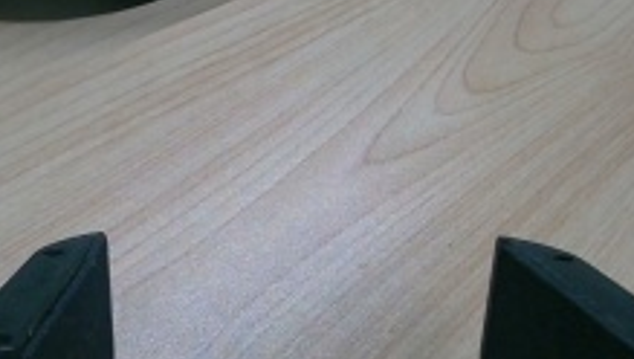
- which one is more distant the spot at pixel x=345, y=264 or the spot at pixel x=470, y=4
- Looks like the spot at pixel x=470, y=4.
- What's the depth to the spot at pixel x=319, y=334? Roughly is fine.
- Roughly 13 centimetres from the viewpoint.
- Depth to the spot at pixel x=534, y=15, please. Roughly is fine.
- Depth: 23 centimetres.
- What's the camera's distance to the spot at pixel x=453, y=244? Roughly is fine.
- It's about 15 centimetres away.
